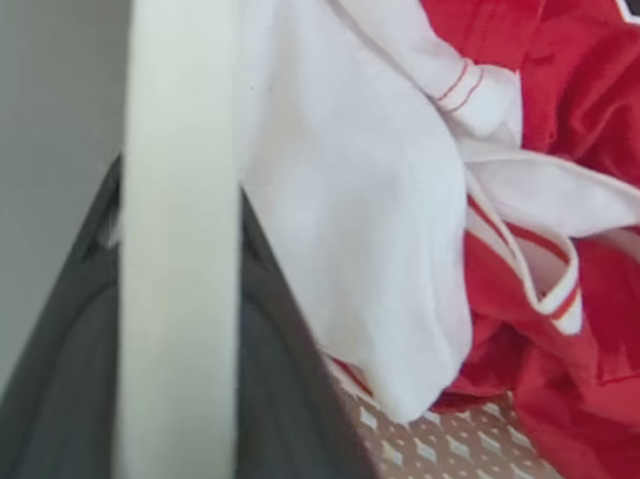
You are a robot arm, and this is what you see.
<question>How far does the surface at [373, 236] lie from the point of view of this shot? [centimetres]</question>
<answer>15.4 centimetres.</answer>
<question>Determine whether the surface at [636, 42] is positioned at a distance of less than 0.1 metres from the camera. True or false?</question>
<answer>False.</answer>
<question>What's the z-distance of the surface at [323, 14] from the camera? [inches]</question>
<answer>5.8 inches.</answer>
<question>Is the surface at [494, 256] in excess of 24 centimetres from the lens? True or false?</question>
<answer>False.</answer>
